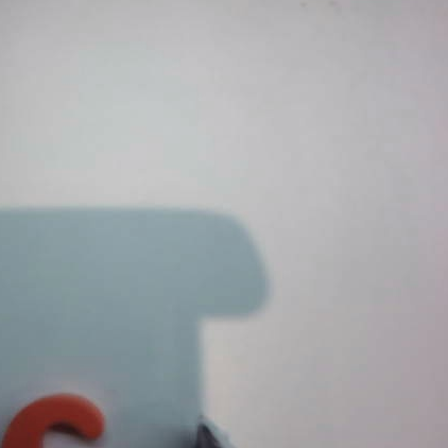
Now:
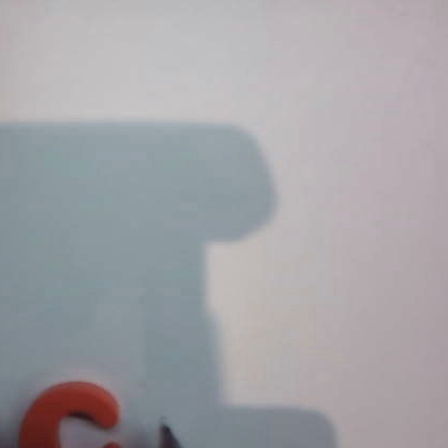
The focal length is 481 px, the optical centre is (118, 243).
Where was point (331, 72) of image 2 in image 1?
[296, 69]
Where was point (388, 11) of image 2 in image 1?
[344, 14]
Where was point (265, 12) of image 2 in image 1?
[231, 18]
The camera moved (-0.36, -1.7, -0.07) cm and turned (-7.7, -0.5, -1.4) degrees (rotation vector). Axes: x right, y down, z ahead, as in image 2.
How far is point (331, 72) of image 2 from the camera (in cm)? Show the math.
Same point in image 1: (296, 69)
Lens distortion: small
With the camera's turn undone = (296, 69) rotated by (7.7, 0.5, 1.4) degrees = (317, -4)
Parallax in y = -4 - 72 = -76 px
Pixels from centre = -4 - 243 = -247 px
Depth = (focal length × move down - pixels from centre × move ahead) / parallax = (481 × (-1.7) - (-247) × (-0.07)) / (-76) = (-817.7 - 17.29) / (-76) = -834.99 / (-76) = 11.0 cm
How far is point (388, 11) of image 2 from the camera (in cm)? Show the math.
Same point in image 1: (344, 14)
Lens distortion: small
With the camera's turn undone = (344, 14) rotated by (7.7, 0.5, 1.4) degrees = (374, -66)
Parallax in y = -66 - 11 = -77 px
Pixels from centre = -66 - 243 = -309 px
Depth = (focal length × move down - pixels from centre × move ahead) / parallax = (481 × (-1.7) - (-309) × (-0.07)) / (-77) = (-817.7 - 21.63) / (-77) = -839.33 / (-77) = 10.9 cm
